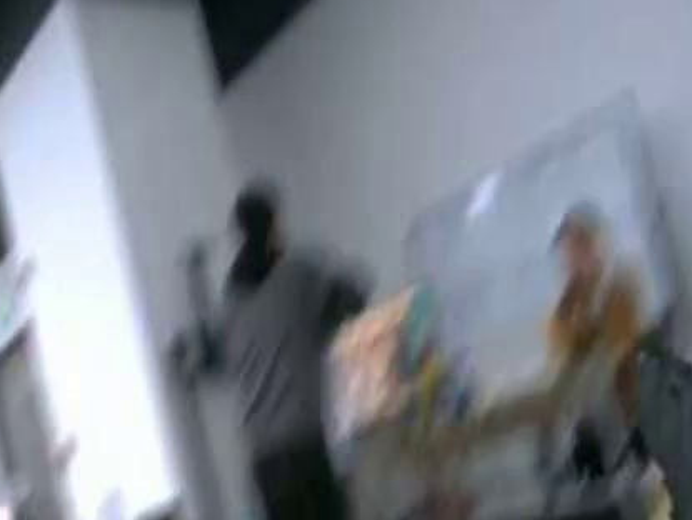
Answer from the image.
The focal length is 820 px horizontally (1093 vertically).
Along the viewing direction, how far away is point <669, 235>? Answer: 4.37 m
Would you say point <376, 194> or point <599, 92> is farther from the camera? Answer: point <376, 194>
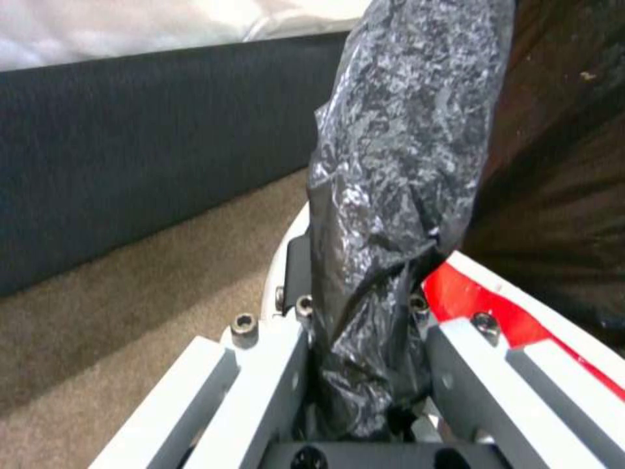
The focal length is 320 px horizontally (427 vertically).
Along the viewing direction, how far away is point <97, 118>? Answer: 0.23 m
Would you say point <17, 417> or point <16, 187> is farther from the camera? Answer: point <17, 417>
